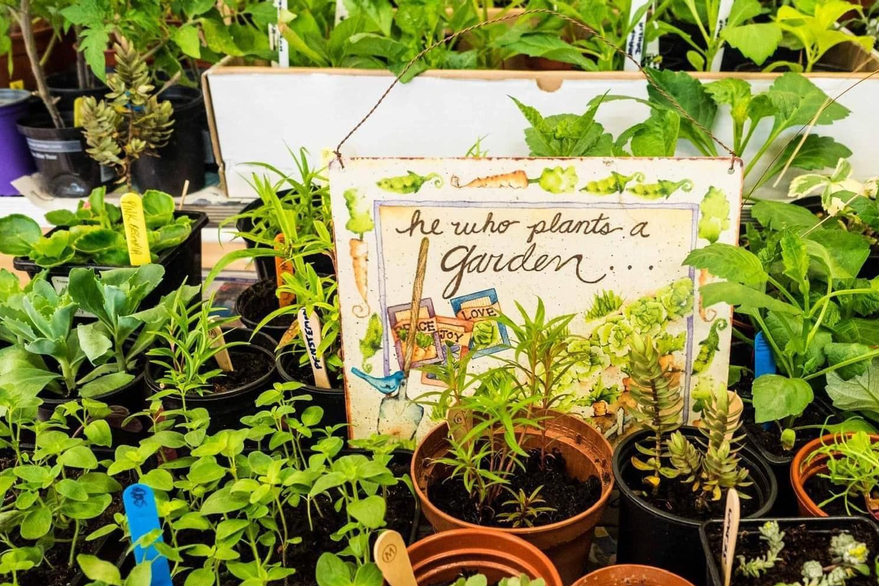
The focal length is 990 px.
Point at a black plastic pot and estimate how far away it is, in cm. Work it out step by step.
Position in the image: (170, 259)
Opposite edges: (15, 269), (199, 257)
Span in the image = sqrt((199 - 15)^2 + (269 - 257)^2) = 184 px
True span: about 14.3 cm
Distance from the camera = focal length * true span / span in the image = 990 * 14.3 / 184 = 76.9 cm
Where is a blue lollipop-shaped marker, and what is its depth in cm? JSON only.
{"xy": [159, 566], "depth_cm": 46.2}
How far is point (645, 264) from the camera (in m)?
0.576
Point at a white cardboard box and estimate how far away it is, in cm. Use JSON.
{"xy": [492, 111], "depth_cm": 82.8}
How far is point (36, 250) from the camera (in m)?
0.726
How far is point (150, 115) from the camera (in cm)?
84.4
